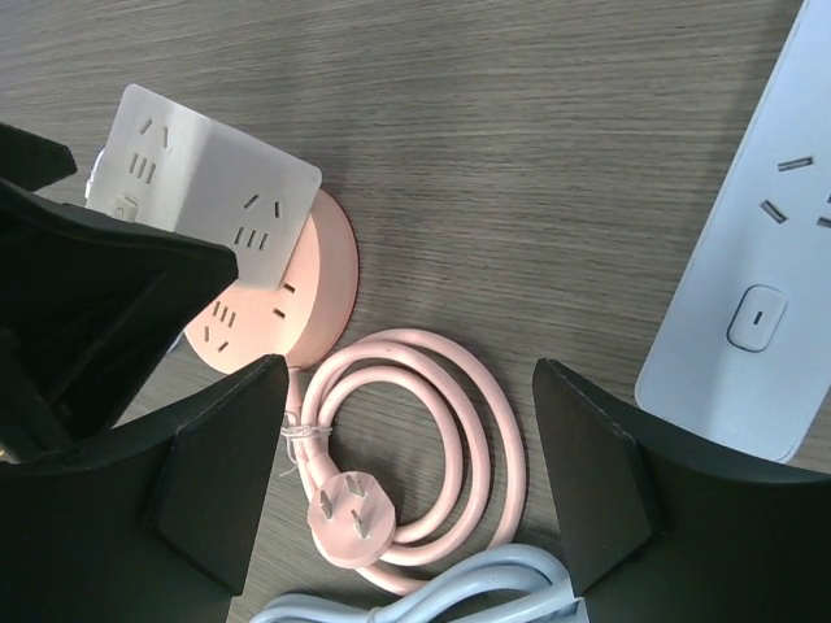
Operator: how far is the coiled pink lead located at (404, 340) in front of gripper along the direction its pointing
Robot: 5.0cm
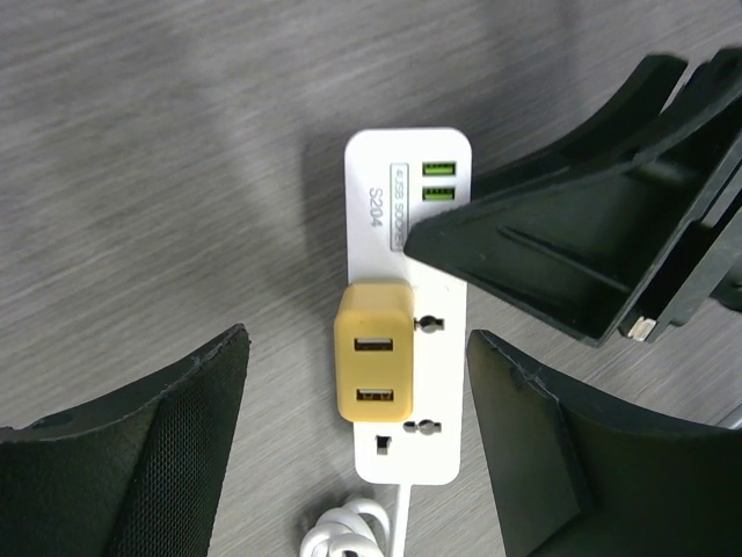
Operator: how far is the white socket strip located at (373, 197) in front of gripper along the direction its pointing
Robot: 5.7cm
